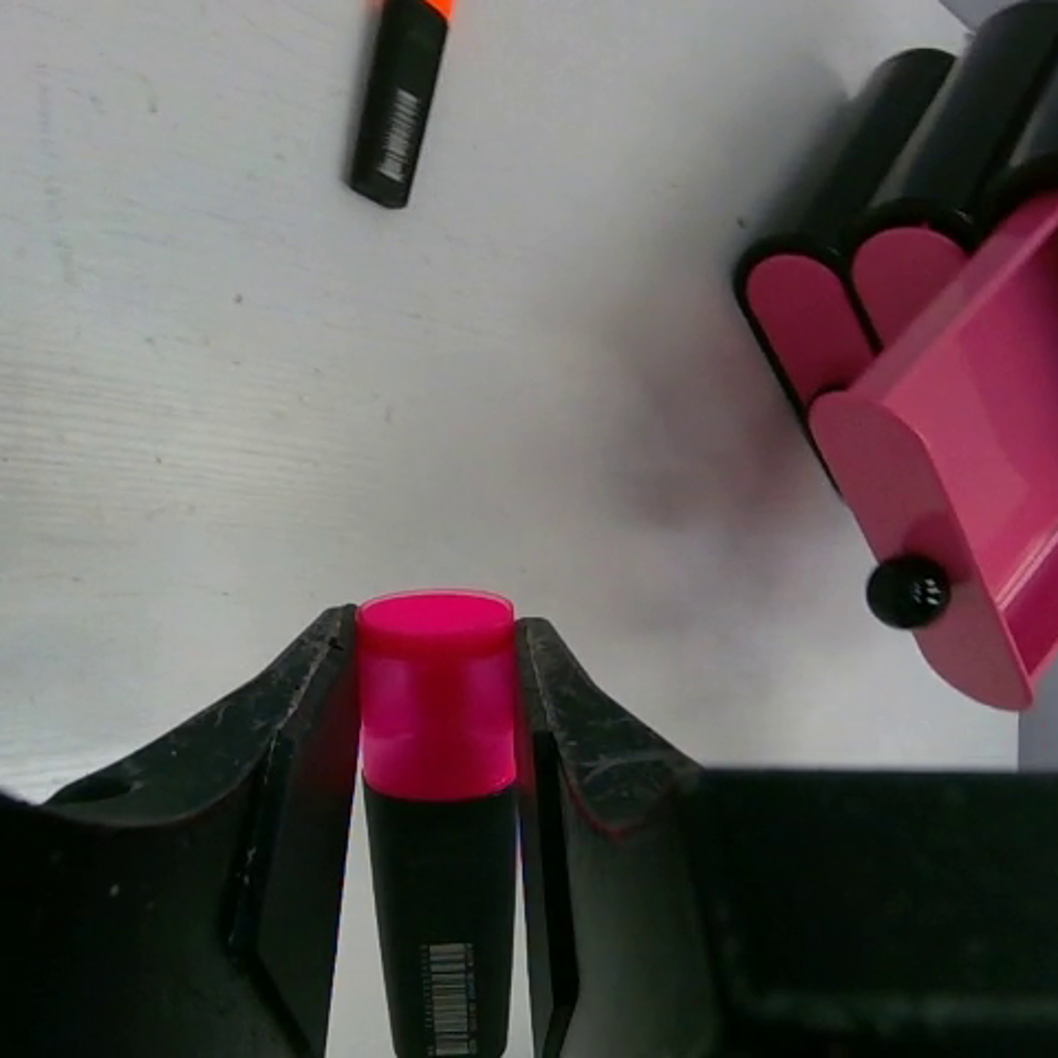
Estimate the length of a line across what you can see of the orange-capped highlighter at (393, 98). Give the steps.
True size ≈ 2.3 cm
Edges: (367, 93), (428, 105)
Apparent size = √((428 - 367)² + (105 - 93)²) = 62 px
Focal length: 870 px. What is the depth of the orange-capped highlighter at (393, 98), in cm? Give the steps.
Distance = focal length × true size / apparent size = 870 × 2.3 / 62 = 32.3 cm
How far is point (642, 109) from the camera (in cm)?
41.2
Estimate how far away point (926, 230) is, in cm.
36.5
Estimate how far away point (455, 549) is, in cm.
34.6
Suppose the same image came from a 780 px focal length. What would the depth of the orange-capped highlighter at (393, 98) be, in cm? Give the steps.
Distance = focal length × true size / apparent size = 780 × 2.3 / 62 = 28.9 cm
